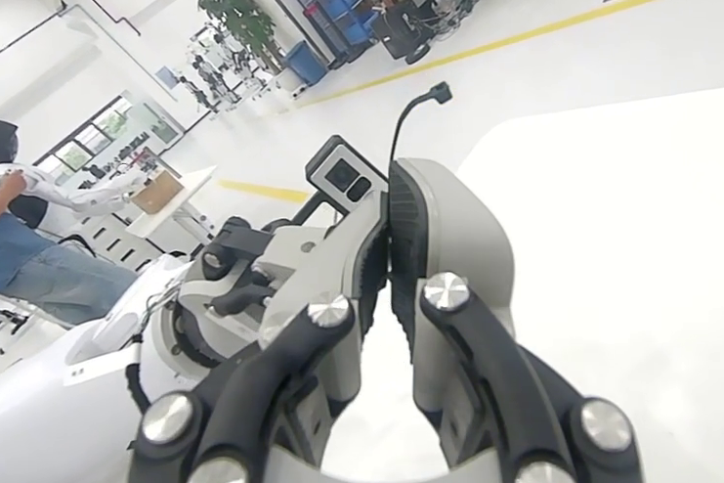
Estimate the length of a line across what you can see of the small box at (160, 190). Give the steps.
Real size ≈ 27.6 cm
Endpoints: (139, 209), (175, 178)
Apparent size = √((175 - 139)² + (209 - 178)²) = 48 px
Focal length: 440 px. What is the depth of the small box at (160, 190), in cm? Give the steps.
Distance = focal length · real size / apparent size = 440 · 27.6 / 48 = 253.0 cm
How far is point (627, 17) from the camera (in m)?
2.120
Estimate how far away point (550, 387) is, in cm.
7.6
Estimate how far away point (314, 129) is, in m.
4.111
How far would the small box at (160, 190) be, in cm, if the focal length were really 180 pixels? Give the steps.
Distance = focal length · real size / apparent size = 180 · 27.6 / 48 = 103.5 cm
